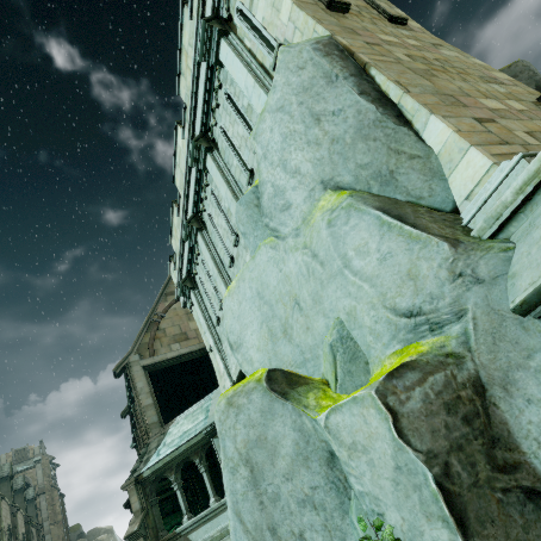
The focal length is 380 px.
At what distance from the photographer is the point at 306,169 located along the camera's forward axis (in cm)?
530

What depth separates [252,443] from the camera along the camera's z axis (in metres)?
3.88

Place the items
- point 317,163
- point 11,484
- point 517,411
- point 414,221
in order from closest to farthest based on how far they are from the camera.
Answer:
point 517,411
point 414,221
point 317,163
point 11,484

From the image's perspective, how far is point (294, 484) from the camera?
11.7 feet

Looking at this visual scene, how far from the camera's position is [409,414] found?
8.78 feet

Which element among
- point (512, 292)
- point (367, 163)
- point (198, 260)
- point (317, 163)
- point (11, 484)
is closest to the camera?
point (512, 292)

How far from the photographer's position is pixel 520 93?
626 centimetres

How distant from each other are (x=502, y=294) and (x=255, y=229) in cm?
499

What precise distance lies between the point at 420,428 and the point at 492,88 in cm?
597

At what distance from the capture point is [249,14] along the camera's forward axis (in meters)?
8.27

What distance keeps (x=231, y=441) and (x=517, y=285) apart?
311cm

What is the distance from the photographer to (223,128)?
35.7 ft

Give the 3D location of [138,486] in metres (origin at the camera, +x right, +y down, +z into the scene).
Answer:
(-5.31, 8.88, 16.08)

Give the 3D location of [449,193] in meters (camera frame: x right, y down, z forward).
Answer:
(2.09, -0.89, 4.24)

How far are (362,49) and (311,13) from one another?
1598 millimetres

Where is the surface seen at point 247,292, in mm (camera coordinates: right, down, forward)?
(-345, 360, 6173)

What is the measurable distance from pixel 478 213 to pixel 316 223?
5.96ft

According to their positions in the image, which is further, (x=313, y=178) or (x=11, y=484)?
(x=11, y=484)

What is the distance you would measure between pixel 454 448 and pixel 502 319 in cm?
111

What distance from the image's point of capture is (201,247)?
13747 millimetres

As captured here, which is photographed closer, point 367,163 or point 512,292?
point 512,292

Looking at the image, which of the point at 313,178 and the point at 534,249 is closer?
the point at 534,249

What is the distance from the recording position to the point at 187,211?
14529 mm
